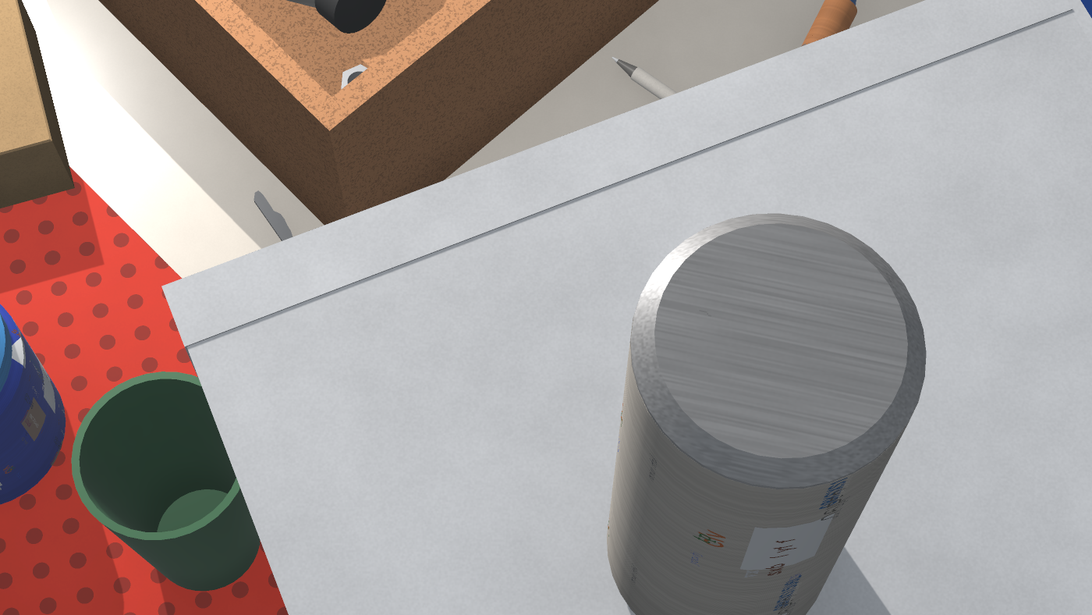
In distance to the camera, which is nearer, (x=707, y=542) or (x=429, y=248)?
(x=707, y=542)

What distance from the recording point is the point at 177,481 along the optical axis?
32.89 inches

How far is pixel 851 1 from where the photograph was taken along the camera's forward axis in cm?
93.6

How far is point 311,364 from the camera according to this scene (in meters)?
0.489

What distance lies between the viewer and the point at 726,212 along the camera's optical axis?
50.7cm

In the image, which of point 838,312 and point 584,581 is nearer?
point 838,312

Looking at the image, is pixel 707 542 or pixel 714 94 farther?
pixel 714 94

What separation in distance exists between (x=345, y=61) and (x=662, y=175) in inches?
17.69

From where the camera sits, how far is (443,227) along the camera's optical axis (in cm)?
50.4

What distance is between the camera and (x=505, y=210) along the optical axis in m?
0.506

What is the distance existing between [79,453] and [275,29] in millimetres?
278

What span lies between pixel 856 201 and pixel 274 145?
42.0 cm

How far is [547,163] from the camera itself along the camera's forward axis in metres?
0.511

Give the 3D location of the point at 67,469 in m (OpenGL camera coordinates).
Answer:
(-0.209, -0.071, -0.857)

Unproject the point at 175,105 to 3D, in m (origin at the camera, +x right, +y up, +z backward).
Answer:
(-0.175, 0.095, -0.928)

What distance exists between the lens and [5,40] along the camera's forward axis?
885mm

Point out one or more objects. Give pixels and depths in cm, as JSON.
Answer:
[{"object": "cup", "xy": [165, 480], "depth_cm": 82.8}]

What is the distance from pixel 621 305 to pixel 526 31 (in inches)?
15.17
